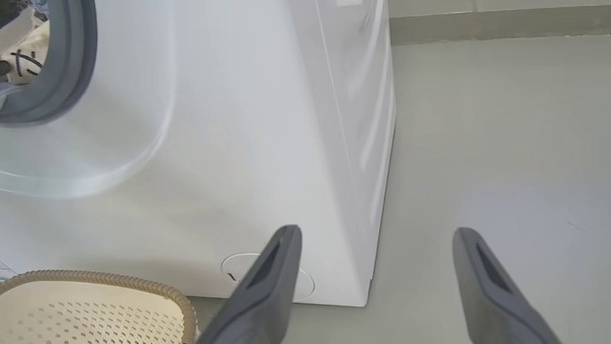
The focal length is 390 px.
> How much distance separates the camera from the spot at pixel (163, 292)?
37.9 centimeters.
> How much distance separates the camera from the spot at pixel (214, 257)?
42.3 centimeters.
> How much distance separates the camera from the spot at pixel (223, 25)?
23.1 centimeters.
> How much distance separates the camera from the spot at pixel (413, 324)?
42.7 centimeters.
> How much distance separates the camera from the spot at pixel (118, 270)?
49.5 centimeters.
